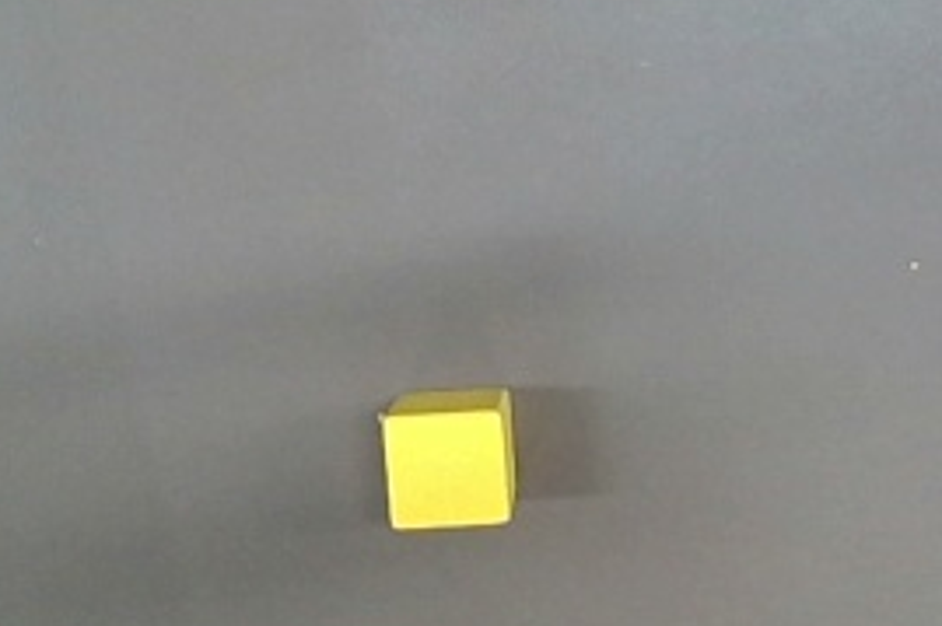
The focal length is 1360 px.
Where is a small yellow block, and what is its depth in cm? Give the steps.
Pixel: (449, 438)
Edge pixels: (446, 394), (453, 527)
Size in the image = √((453 - 446)² + (527 - 394)²) = 133 px
Physical size ≈ 5.5 cm
Depth = focal length × physical size / size in the image = 1360 × 5.5 / 133 = 56.2 cm
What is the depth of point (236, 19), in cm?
58.4
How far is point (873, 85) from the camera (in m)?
0.583
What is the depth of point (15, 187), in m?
0.597
